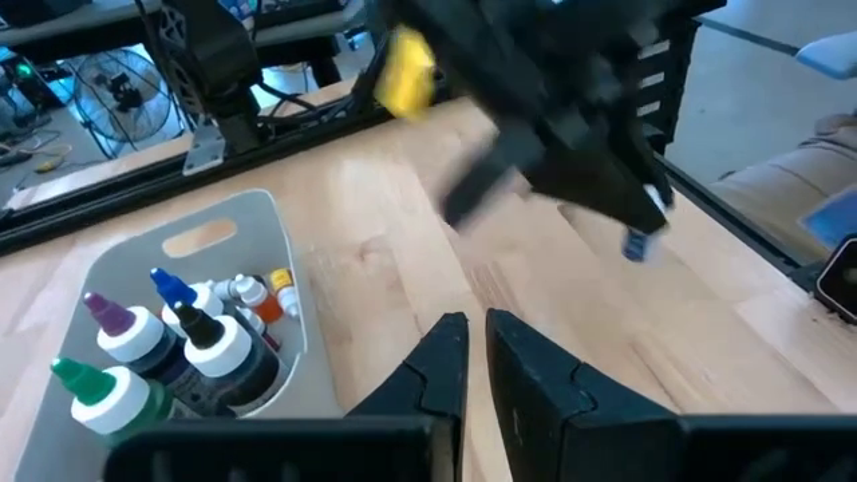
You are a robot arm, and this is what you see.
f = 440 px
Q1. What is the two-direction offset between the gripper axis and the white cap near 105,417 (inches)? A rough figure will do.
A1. Left by 6 inches, down by 3 inches.

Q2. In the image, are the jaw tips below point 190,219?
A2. Yes.

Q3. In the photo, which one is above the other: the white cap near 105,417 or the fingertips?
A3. The fingertips.

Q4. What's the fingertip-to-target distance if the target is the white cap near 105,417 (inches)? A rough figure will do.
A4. Roughly 8 inches.

